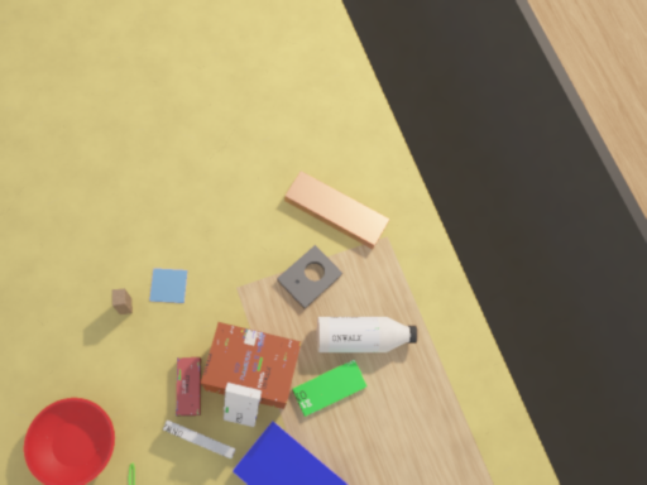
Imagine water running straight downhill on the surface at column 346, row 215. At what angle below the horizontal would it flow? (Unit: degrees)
0°.

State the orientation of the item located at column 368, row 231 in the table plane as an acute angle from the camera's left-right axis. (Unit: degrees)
29°.

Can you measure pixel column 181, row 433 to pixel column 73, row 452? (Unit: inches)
6.6 inches.

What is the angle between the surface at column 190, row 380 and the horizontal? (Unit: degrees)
0°.

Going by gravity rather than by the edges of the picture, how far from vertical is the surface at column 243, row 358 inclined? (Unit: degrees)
90°.

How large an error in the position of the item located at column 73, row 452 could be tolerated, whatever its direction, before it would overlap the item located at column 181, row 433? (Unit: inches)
2.7 inches.

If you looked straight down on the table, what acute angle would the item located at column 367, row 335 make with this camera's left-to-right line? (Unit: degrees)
1°.

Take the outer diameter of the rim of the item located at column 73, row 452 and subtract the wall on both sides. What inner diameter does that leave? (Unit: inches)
4.8 inches.

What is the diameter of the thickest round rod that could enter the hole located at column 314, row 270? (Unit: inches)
1.4 inches.

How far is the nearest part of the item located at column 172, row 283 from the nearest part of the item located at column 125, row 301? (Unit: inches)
1.1 inches.

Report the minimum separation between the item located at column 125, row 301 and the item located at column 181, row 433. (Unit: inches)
7.3 inches.

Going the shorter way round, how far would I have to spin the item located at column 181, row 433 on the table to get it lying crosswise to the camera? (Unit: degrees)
22°.

